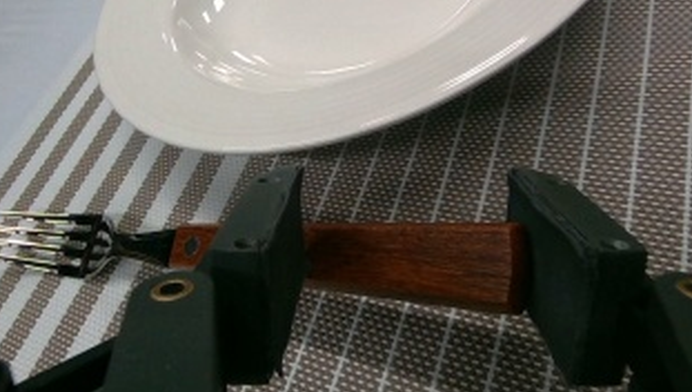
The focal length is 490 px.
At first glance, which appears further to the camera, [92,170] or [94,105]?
[94,105]

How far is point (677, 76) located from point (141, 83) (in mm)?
175

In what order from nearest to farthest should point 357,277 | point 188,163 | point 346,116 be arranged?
point 357,277, point 346,116, point 188,163

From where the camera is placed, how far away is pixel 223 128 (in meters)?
0.146

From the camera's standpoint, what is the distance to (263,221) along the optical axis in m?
0.081

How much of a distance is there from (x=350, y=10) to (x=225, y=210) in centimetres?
9.5

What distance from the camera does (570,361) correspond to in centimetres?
7.1

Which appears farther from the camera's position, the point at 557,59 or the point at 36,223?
the point at 36,223

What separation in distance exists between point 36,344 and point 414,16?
0.593 ft

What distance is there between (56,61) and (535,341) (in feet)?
0.931

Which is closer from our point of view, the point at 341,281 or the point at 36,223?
the point at 341,281

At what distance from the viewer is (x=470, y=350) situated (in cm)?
12.2

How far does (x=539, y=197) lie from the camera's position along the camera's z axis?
0.082 meters

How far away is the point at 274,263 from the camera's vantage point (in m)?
0.078

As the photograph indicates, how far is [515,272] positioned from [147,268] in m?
0.135

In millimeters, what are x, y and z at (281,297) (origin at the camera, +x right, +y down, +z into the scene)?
(-11, 17, 82)

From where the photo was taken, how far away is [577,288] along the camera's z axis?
6.8 centimetres

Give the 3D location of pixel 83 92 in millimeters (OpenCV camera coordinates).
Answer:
(-133, -53, 248)

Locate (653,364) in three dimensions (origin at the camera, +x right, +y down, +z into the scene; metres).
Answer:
(0.041, 0.022, 0.063)

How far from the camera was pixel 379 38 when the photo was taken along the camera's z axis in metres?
0.181

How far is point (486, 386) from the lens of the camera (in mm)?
117

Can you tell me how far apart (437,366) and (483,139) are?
0.231 feet

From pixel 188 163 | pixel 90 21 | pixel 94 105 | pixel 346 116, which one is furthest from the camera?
pixel 90 21
